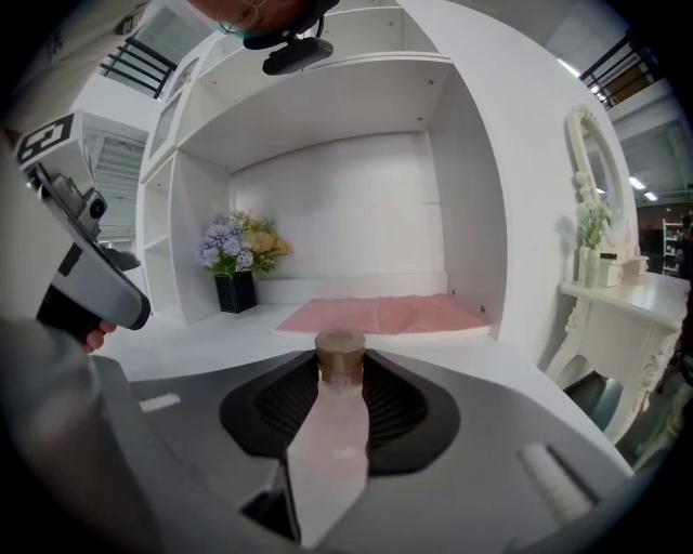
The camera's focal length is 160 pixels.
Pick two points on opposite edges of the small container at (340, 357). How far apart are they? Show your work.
Actual span ~ 3.0 cm
Edge pixels: (338, 384), (341, 329)
Span in pixels = sqrt((341 - 338)**2 + (384 - 329)**2) = 55 px
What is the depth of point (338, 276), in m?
0.472
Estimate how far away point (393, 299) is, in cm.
41.6
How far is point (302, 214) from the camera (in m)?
0.470
